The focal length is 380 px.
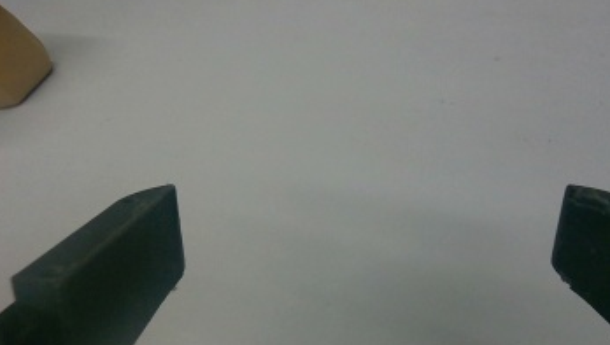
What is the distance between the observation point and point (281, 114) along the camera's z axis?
0.249 metres

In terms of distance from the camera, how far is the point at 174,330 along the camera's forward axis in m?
0.181

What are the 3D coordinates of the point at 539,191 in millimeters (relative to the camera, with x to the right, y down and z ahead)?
(114, 9, 178)

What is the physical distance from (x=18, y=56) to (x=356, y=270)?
0.307 meters

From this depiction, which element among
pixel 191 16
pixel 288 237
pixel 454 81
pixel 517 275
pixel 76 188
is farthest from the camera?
pixel 191 16

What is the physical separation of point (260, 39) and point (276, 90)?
6.6cm

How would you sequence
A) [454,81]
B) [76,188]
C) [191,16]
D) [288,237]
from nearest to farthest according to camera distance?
[288,237], [454,81], [76,188], [191,16]

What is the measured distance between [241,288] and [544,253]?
5.53 inches

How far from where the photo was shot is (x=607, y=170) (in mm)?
176

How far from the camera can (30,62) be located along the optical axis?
31.5cm

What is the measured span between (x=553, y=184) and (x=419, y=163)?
0.065 m

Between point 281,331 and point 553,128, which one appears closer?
point 281,331

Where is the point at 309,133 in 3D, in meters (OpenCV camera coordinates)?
(0.003, -0.024, 0.234)

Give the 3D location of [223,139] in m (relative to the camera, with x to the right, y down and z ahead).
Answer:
(-0.052, -0.021, 0.249)

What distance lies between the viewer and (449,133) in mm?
210

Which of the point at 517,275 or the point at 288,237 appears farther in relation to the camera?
the point at 288,237

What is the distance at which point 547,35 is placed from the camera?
9.33 inches

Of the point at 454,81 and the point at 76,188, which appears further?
the point at 76,188

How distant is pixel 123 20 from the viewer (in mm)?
377

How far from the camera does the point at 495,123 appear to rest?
0.207 m

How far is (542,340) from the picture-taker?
5.62 inches

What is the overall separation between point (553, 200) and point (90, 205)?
0.846 ft

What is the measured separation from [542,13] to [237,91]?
219mm
